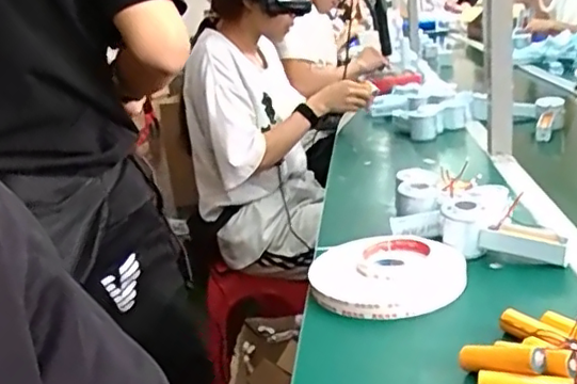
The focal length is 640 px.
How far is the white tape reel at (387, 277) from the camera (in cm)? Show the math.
Opposite edges: (308, 277), (467, 277)
True size ~ 18.1 cm
Apparent size = 467 - 308 = 159 px
Distance = focal length * true size / apparent size = 640 * 18.1 / 159 = 72.9 cm
